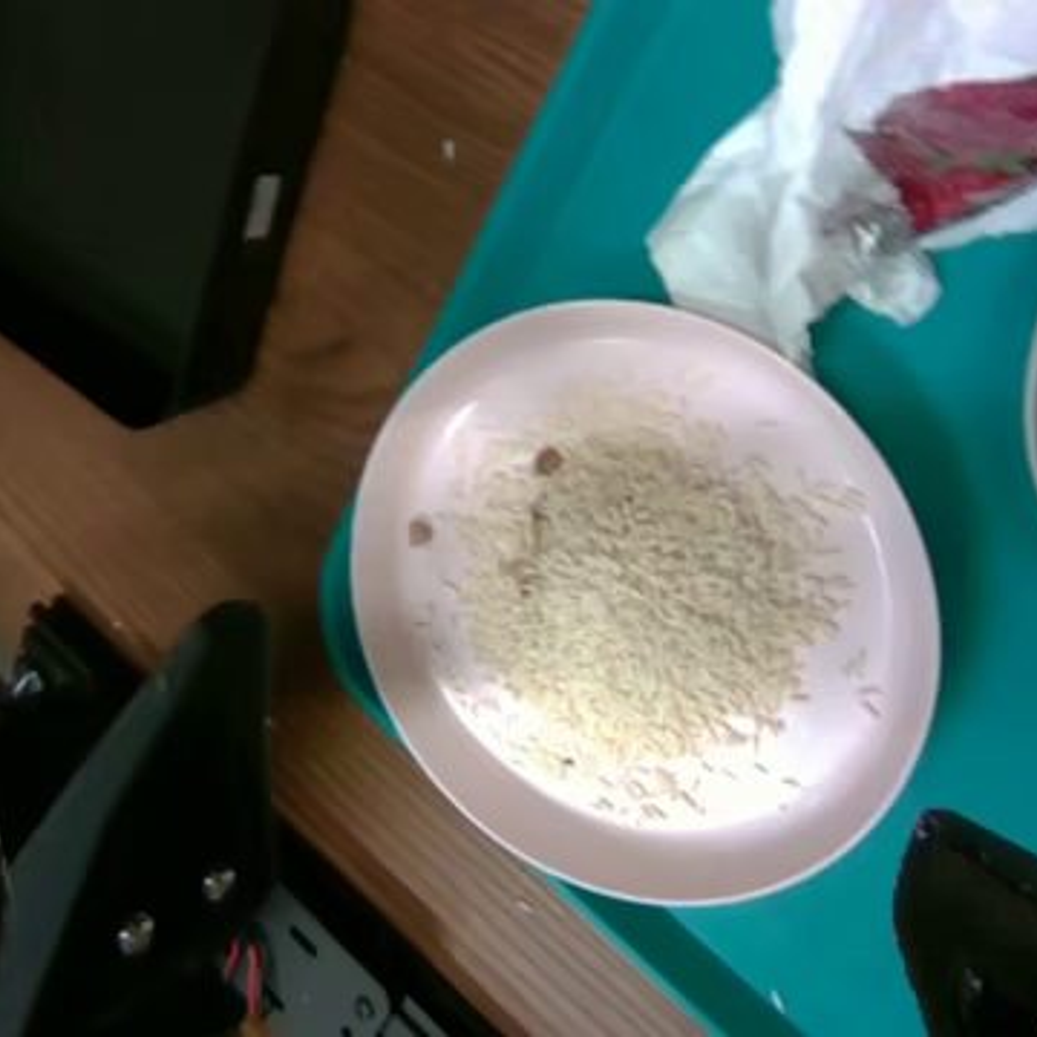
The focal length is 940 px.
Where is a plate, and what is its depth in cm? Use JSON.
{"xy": [638, 347], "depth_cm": 27.2}
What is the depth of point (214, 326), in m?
0.331
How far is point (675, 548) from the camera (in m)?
0.274
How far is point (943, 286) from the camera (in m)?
0.235
